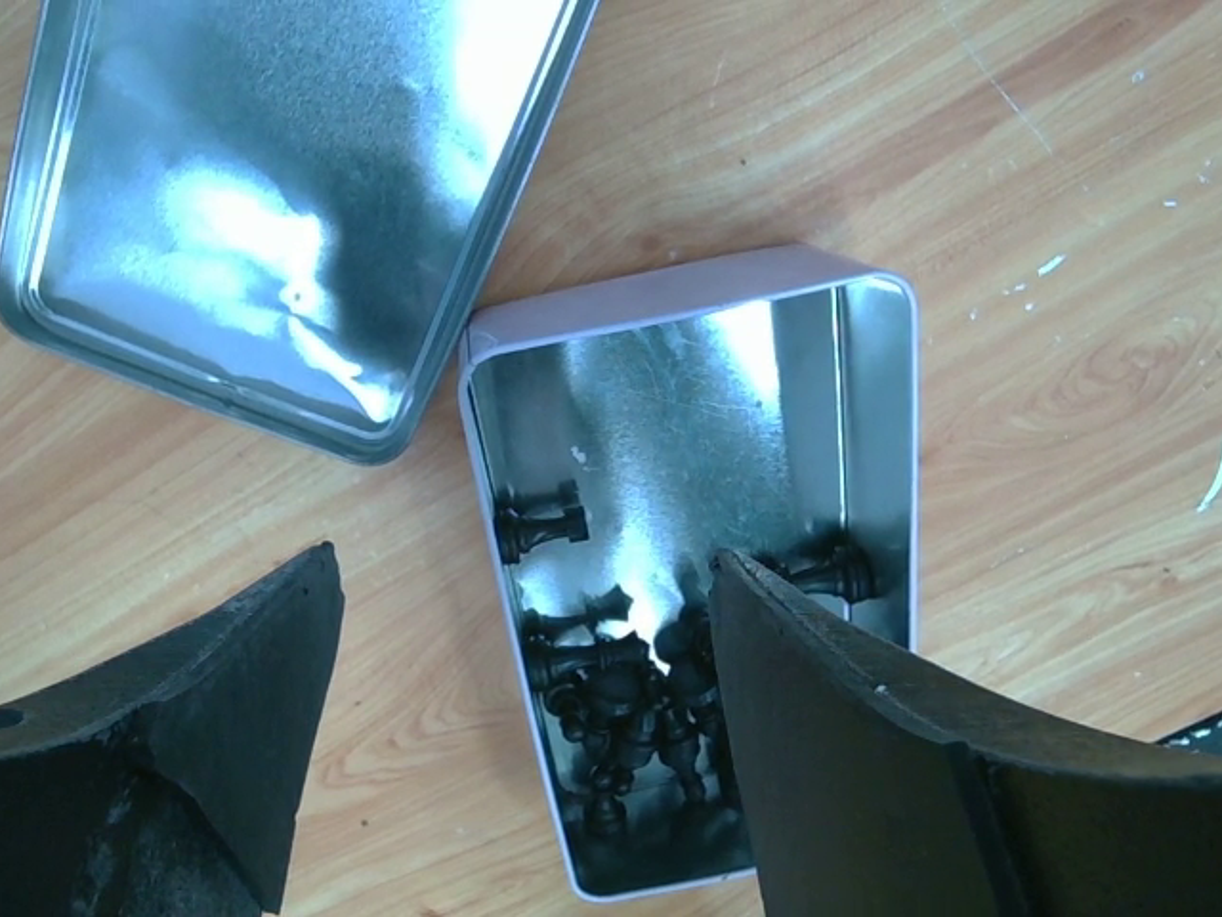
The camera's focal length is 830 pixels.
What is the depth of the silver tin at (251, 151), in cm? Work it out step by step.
Actual size ~ 12.5 cm
Opposite edges: (29, 73), (497, 239)
Apparent size = sqrt((497 - 29)**2 + (239 - 73)**2) = 497 px
Distance from the camera = focal length * actual size / apparent size = 830 * 12.5 / 497 = 20.9 cm
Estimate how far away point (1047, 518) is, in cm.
28.5
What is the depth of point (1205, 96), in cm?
23.5
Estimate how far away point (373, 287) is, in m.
0.23
